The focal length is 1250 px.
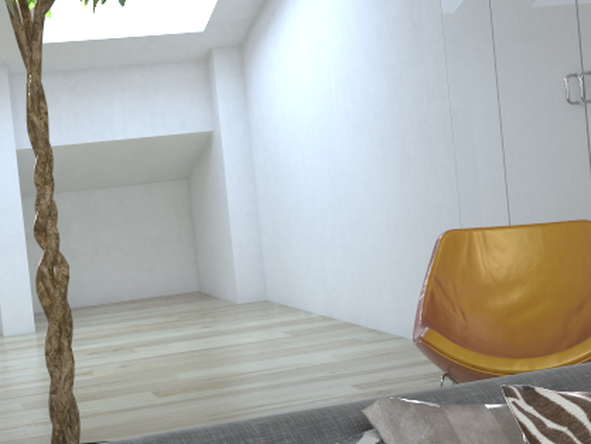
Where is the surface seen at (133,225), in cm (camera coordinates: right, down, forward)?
(-119, 3, 918)

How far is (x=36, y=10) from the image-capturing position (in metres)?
2.03

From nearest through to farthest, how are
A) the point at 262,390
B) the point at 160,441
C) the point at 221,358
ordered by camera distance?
the point at 160,441 < the point at 262,390 < the point at 221,358

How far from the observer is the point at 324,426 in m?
1.76

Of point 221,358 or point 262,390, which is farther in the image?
point 221,358

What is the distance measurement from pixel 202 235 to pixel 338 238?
2.13 m

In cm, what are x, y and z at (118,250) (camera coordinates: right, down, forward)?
(-130, 21, 915)

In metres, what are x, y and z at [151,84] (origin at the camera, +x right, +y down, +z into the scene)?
(-0.96, -0.92, 8.33)

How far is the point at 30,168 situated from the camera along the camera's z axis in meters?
8.42

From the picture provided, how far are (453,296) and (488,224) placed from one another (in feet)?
4.81

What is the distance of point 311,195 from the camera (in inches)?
294

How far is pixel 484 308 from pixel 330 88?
123 inches

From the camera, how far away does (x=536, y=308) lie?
4.08m

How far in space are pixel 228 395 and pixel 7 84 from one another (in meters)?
3.32

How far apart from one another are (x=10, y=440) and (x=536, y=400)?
3.65 metres

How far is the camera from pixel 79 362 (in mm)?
6607

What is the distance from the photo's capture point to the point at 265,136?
26.6 feet

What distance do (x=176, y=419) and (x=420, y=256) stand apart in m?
1.71

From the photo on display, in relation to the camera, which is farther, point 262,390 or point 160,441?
point 262,390

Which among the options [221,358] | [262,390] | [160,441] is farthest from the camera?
[221,358]

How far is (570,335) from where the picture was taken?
3.96 metres

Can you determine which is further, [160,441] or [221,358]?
[221,358]

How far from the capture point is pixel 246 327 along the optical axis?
24.0ft
